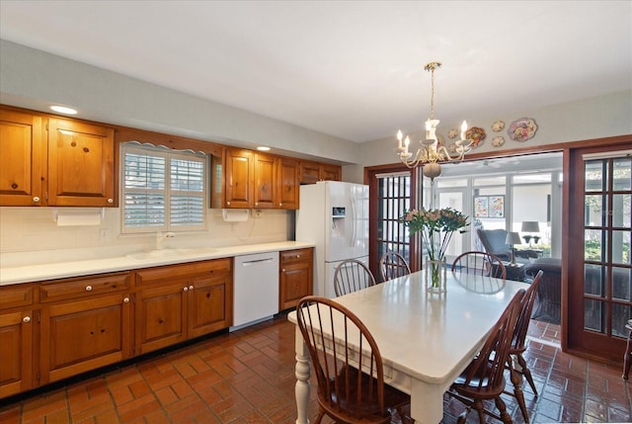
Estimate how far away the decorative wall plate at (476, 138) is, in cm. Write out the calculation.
Edge pixels: (475, 126), (475, 148)
Actual size ≈ 25.2 cm
Size in pixels = 148 − 126 = 22 px
Focal length ≈ 300 px
Depth = focal length × actual size / size in pixels = 300 × 25.2 / 22 = 343.6 cm
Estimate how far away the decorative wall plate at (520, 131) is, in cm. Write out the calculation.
Edge pixels: (507, 130), (537, 130)
Actual size ≈ 32.4 cm
Size in pixels = 537 − 507 = 30 px
Depth = focal length × actual size / size in pixels = 300 × 32.4 / 30 = 324.0 cm
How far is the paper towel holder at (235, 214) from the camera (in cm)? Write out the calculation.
Edge pixels: (222, 215), (249, 215)
Actual size ≈ 34.3 cm
Size in pixels = 249 − 222 = 27 px
Depth = focal length × actual size / size in pixels = 300 × 34.3 / 27 = 381.1 cm
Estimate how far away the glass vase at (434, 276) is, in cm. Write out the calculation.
Edge pixels: (436, 259), (436, 294)
Actual size ≈ 26.3 cm
Size in pixels = 294 − 259 = 35 px
Depth = focal length × actual size / size in pixels = 300 × 26.3 / 35 = 225.4 cm
